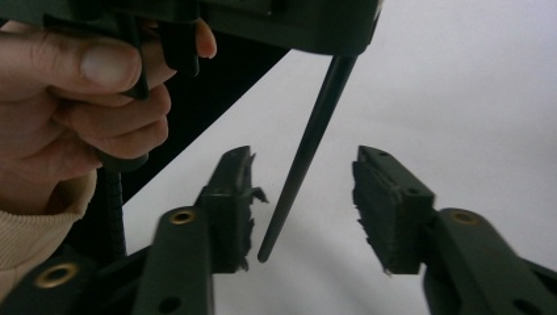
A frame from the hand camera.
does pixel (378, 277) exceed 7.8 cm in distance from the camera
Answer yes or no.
Yes
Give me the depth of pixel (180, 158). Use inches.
The camera is 16.7 in from pixel (180, 158).
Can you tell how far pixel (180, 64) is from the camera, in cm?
Maybe 13.0 cm.
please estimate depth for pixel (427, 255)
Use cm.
Maybe 7.4 cm.
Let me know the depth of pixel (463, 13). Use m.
Estimated at 0.275 m.
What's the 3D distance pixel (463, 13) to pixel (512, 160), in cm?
~18.7 cm
